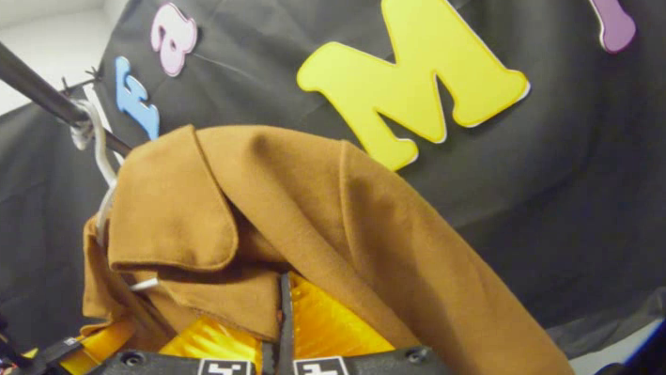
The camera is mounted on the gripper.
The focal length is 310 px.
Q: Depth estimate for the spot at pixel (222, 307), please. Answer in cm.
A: 10.4 cm
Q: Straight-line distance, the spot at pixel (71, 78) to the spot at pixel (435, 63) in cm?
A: 151.8 cm
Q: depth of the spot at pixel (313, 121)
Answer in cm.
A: 60.5 cm
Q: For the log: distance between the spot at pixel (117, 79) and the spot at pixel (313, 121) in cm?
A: 87.9 cm
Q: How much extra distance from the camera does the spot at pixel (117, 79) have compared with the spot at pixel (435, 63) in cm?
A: 43.0 cm
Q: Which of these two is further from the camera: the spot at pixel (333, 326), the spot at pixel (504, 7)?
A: the spot at pixel (504, 7)
